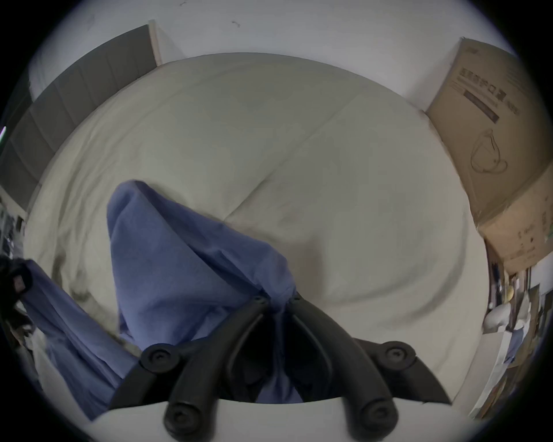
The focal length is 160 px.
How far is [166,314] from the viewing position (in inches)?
3.53

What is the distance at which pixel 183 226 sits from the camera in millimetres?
116

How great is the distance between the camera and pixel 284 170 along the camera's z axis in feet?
0.487

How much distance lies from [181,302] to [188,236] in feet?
0.160

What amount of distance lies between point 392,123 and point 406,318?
33.7 centimetres

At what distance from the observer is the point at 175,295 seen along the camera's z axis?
0.091 metres

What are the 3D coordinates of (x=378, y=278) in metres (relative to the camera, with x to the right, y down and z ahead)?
(0.084, 0.047, 0.112)

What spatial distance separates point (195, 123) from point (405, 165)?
29.8 centimetres

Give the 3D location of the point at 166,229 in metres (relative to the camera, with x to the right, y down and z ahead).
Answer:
(-0.082, 0.006, 0.105)

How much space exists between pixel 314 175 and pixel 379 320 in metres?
0.141

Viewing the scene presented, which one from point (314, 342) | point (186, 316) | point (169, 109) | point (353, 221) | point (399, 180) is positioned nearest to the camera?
point (314, 342)

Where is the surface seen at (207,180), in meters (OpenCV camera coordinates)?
(-0.062, -0.037, 0.137)

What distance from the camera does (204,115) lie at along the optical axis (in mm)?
185

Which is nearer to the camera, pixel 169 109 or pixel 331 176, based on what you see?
pixel 331 176

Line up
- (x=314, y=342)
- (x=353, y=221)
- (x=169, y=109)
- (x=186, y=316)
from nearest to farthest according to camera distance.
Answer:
(x=314, y=342) → (x=186, y=316) → (x=353, y=221) → (x=169, y=109)

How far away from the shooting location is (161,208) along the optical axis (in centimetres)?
11.8

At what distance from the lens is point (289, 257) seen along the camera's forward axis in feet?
0.376

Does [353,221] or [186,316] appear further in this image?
[353,221]

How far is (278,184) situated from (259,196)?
0.070 ft

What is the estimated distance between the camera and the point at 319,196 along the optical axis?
139 millimetres

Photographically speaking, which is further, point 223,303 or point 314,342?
point 223,303

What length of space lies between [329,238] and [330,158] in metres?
0.091

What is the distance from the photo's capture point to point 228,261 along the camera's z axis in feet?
0.355
